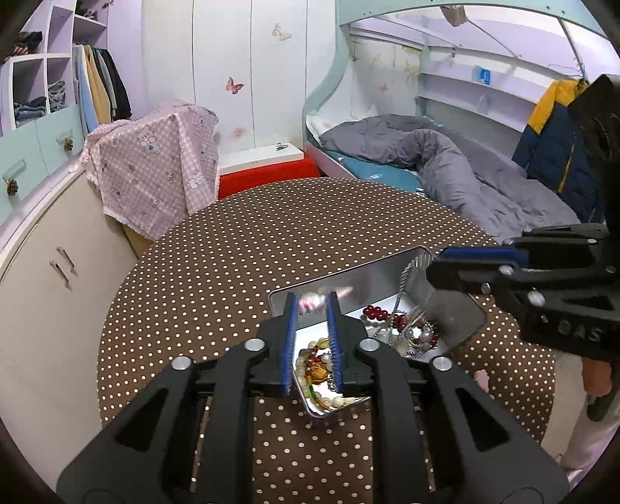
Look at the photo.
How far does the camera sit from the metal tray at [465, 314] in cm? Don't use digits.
sixteen centimetres
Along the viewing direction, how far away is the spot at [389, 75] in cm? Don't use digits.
one hundred fifty-nine centimetres
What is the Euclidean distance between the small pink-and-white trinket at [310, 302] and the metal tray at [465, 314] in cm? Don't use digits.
thirteen centimetres
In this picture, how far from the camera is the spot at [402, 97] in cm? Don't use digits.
one hundred seventy-five centimetres
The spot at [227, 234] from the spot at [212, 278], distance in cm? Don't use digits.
eight centimetres
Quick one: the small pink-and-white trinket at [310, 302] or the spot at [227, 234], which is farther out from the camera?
the spot at [227, 234]
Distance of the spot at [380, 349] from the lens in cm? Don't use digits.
seven centimetres
